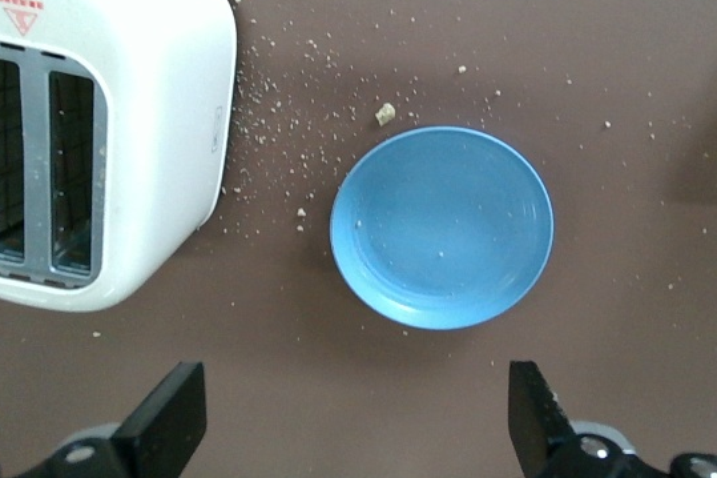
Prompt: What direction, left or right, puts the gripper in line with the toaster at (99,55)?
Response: left

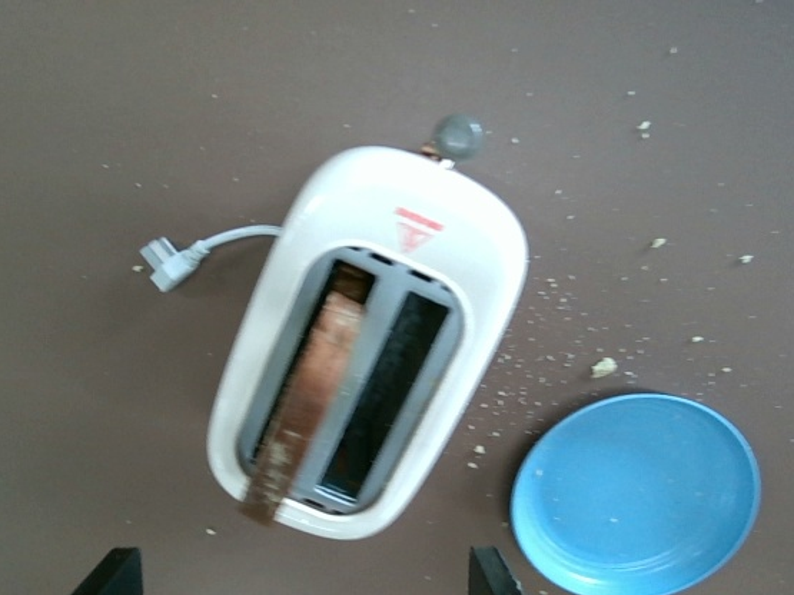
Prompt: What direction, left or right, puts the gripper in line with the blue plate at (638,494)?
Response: right

